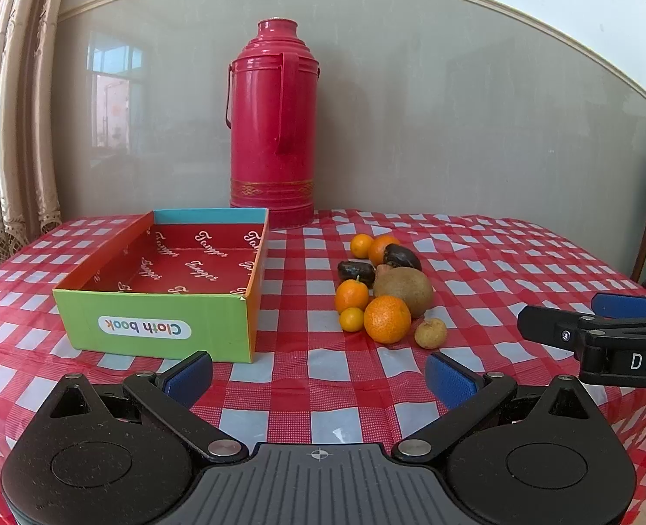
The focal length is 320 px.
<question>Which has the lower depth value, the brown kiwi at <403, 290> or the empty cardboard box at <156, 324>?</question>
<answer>The empty cardboard box</answer>
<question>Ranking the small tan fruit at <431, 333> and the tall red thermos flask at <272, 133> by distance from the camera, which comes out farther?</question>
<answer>The tall red thermos flask</answer>
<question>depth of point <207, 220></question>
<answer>16.3 in</answer>
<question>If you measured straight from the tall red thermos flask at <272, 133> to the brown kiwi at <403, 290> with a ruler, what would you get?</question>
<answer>12.6 in</answer>
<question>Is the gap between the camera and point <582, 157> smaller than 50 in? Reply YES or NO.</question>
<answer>YES</answer>
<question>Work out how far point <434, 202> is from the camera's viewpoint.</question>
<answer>26.8 in</answer>
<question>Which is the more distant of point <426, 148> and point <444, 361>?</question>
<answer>Point <426, 148></answer>
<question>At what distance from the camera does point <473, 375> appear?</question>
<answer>3.9 in</answer>
